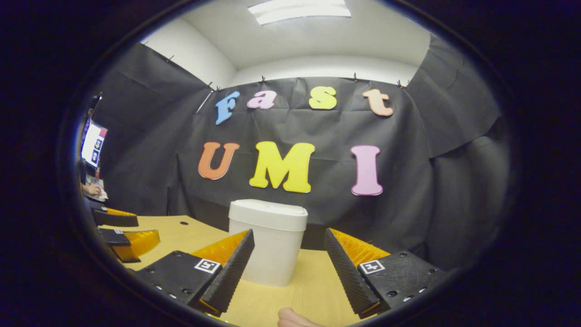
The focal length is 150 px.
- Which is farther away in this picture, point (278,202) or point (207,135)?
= point (207,135)
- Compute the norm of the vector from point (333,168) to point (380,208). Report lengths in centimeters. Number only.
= 34.4
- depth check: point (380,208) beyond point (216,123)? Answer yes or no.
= no
